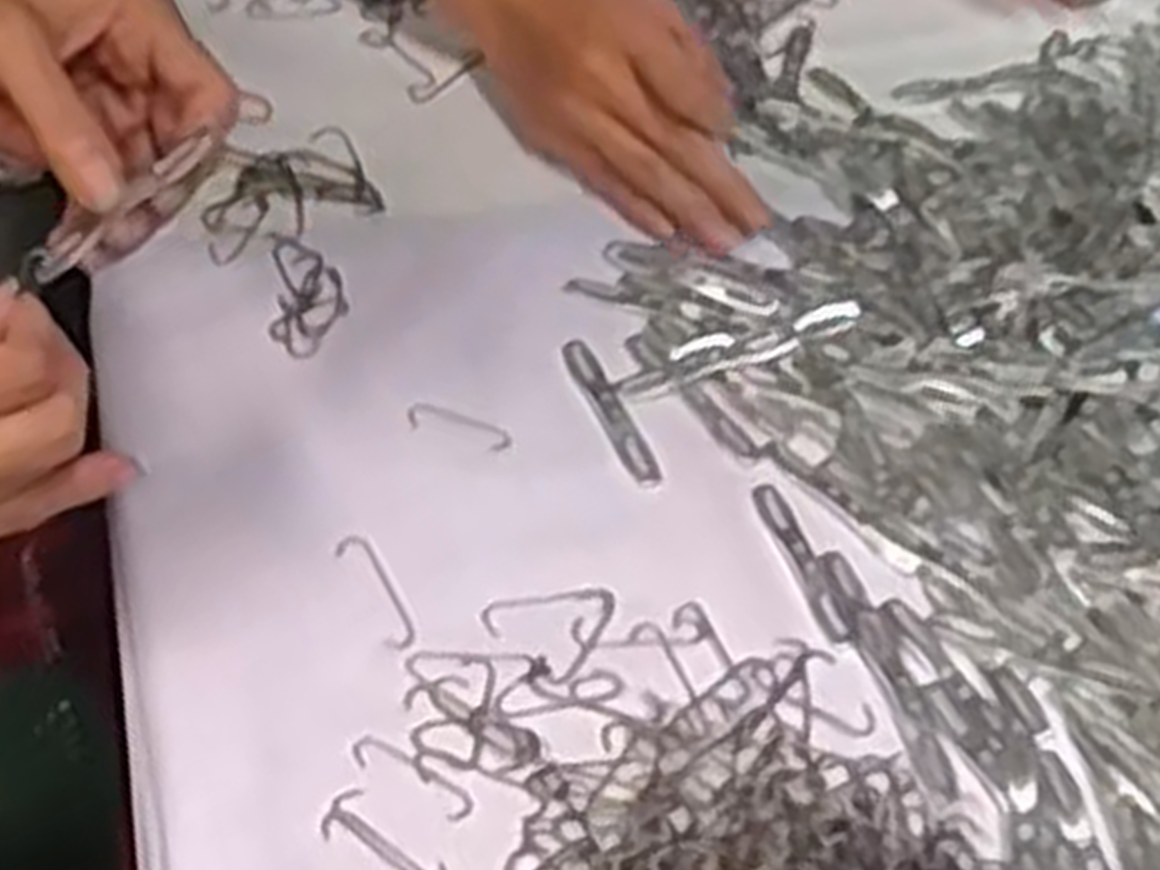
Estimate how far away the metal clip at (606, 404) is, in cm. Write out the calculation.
Edge pixels: (571, 340), (655, 486)
True span ≈ 6.0 cm
Span in the image = √((655 − 571)² + (486 − 340)²) = 168 px
Focal length ≈ 1770 px
Distance = focal length × true span / span in the image = 1770 × 6.0 / 168 = 63.2 cm
